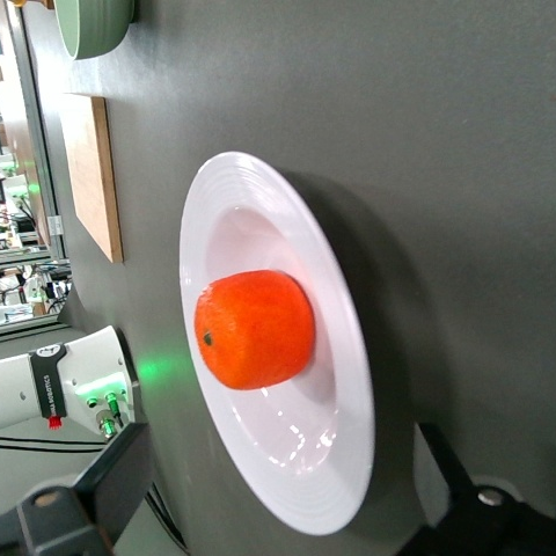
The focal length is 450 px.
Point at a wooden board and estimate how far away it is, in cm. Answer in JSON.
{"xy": [82, 112], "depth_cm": 65.8}
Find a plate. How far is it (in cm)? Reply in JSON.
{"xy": [298, 437], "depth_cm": 26.8}
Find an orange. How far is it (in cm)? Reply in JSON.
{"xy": [255, 324], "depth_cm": 23.4}
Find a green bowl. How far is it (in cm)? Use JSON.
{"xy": [93, 26], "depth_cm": 39.5}
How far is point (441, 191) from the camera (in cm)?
17.2
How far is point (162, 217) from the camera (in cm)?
47.5
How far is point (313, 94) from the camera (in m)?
0.226
